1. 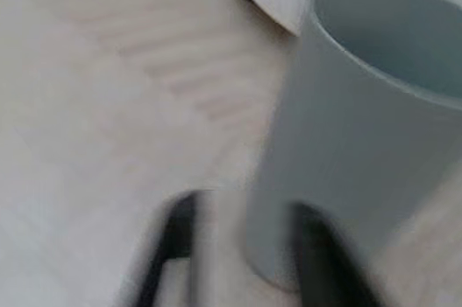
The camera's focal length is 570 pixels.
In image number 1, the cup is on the right.
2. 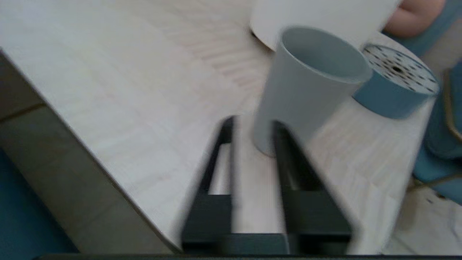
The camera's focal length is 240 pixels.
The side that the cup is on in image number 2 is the right.
